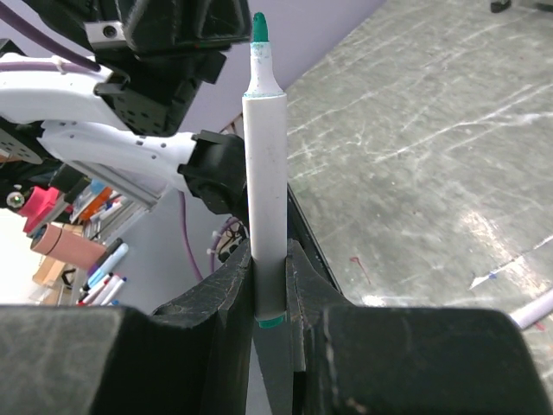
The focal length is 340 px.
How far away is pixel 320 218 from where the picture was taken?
447mm

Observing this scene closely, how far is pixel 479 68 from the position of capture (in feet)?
1.360

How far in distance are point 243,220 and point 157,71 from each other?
0.243 meters

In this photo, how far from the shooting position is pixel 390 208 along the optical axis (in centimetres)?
39.1

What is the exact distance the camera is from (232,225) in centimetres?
54.5

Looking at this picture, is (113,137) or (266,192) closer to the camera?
(266,192)

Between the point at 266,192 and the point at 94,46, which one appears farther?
the point at 94,46

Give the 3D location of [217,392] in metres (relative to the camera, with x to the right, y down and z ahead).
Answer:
(-0.013, 0.038, 0.068)

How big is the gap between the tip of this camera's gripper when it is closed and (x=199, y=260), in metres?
0.433

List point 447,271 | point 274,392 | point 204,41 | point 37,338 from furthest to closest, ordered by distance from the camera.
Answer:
1. point 274,392
2. point 447,271
3. point 204,41
4. point 37,338

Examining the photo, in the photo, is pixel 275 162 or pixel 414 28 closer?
pixel 275 162

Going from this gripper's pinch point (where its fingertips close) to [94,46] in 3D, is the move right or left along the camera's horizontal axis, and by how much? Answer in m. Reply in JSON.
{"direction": "left", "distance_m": 0.084}

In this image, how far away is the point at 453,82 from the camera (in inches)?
16.85

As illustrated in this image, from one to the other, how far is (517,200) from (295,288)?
1.017 feet

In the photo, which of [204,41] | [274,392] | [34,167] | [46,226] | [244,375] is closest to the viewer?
[244,375]

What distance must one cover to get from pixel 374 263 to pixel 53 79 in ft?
1.230

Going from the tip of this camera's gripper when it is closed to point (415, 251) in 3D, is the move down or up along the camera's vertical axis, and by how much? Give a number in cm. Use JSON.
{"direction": "down", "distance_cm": 2.8}

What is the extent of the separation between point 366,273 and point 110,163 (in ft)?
1.099

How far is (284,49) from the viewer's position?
651 mm

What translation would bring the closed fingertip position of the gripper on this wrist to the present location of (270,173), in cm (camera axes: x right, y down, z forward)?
(0.1, -2.8, -4.6)

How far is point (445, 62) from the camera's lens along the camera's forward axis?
1.485 feet

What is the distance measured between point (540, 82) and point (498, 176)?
0.396 feet

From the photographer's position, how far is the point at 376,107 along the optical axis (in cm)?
49.0

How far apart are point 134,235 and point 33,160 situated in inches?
12.90

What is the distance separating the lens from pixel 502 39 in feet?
1.361

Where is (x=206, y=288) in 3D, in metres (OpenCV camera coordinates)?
(-0.020, 0.022, 0.091)

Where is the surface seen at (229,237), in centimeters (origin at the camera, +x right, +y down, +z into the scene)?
(-8.4, 4.9, 53.4)
